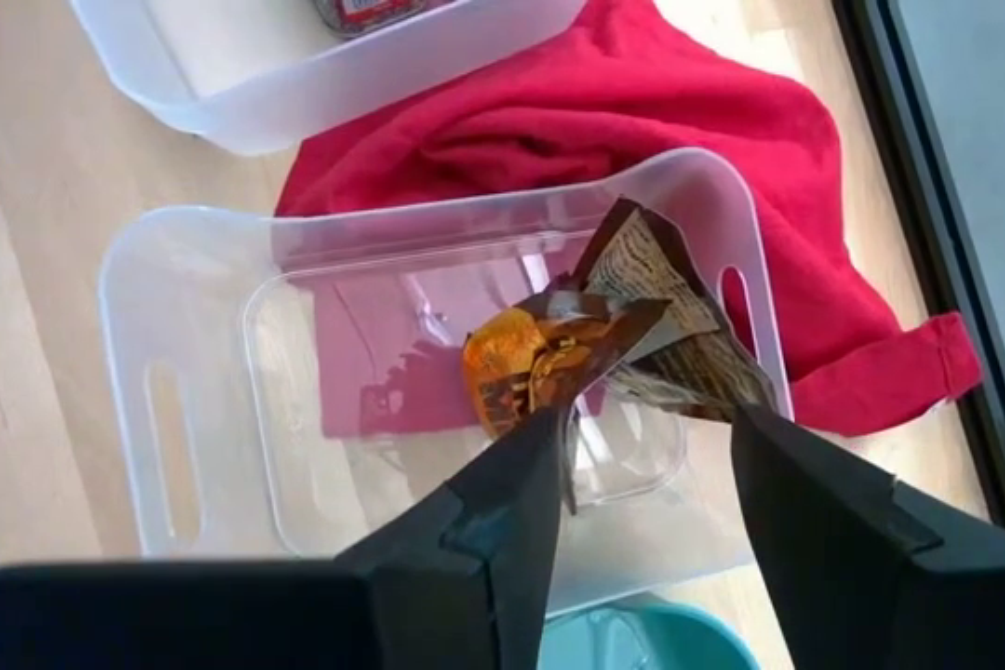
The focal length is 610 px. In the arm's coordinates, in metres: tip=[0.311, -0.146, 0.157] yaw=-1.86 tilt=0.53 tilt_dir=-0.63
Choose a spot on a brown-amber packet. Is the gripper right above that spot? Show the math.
Brown-amber packet: pixel (549, 352)
Where the gripper would land: (535, 424)
Gap right in the picture ≈ -0.006 m, ignoring height (the point only appears right of the landing spot because of the viewpoint)
Gap up in the picture ≈ 0.022 m
Picture right, in the arm's axes = (cos(yaw), sin(yaw)) = (cos(-1.86), sin(-1.86)) = (-0.285, -0.958)
Picture up, in the arm's axes = (-sin(yaw), cos(yaw)) = (0.958, -0.285)
Move = gap right × picture right + gap up × picture up = -0.006 × (-0.285, -0.958) + 0.022 × (0.958, -0.285) = (0.023, -0.001) m
New position = tip + move = (0.311, -0.146) + (0.023, -0.001) = (0.334, -0.147) m
Distance to move = √(0.023² + (-0.001)²) = 0.023 m
Lined up (within 0.02 m)? 0.023 ≥ 0.02, so no
